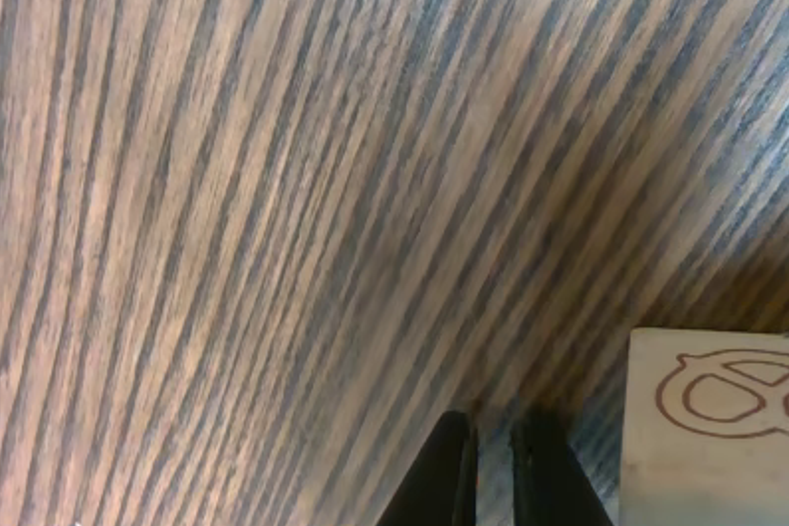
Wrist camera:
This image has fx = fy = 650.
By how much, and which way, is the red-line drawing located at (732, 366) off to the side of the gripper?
Close to 2.9 centimeters to the right.
